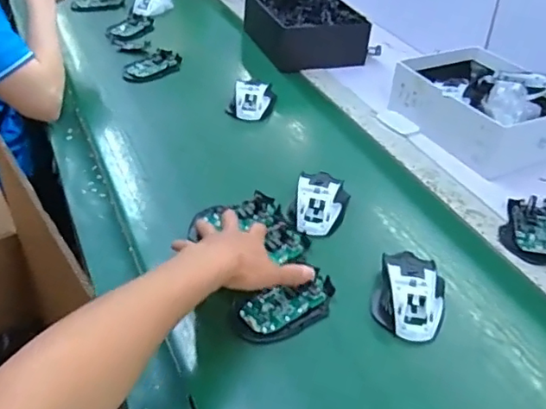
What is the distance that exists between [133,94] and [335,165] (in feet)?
1.22

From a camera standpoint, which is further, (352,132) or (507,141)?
(352,132)

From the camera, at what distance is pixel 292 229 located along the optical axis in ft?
2.24

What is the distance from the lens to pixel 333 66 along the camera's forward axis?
1089 millimetres

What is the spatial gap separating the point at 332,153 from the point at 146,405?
47.3cm

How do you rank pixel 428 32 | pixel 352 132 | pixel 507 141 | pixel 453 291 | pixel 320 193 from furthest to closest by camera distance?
pixel 428 32
pixel 352 132
pixel 507 141
pixel 320 193
pixel 453 291

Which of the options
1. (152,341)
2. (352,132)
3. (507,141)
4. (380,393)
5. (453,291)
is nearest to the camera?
(152,341)

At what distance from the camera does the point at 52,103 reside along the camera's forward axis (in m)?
0.85

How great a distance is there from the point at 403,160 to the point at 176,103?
0.38 metres

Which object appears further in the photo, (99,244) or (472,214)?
(472,214)

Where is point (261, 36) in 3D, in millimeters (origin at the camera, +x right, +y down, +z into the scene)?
(-22, -335, 1128)

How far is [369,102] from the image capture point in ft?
3.23

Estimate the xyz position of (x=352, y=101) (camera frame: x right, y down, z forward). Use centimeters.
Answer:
(14.0, -18.0, 98.6)

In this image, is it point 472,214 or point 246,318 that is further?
point 472,214

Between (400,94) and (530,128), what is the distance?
8.42 inches

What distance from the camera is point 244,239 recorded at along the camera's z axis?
593 mm

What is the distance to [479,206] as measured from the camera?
75.9cm

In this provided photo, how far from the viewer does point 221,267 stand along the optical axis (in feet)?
1.66

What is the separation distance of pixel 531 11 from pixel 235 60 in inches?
20.56

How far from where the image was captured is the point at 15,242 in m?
0.83

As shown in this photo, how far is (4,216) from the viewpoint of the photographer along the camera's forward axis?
814mm

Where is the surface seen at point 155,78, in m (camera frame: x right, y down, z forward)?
(-0.203, -0.220, 0.999)

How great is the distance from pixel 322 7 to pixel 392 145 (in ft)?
1.30
